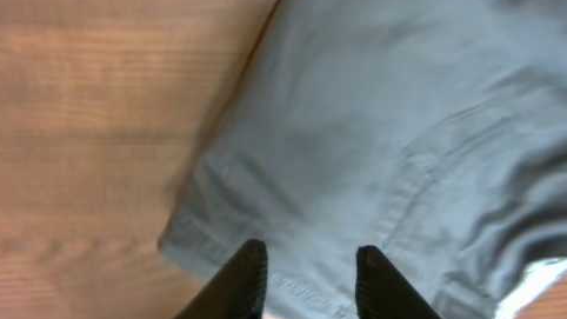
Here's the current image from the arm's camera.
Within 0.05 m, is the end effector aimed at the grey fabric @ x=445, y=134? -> Nope
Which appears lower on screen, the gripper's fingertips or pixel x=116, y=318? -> Pixel x=116, y=318
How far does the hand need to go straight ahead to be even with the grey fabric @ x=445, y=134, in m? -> Approximately 0.172 m
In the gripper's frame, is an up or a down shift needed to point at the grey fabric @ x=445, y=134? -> Down
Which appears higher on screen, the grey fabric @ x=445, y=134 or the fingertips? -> The grey fabric @ x=445, y=134
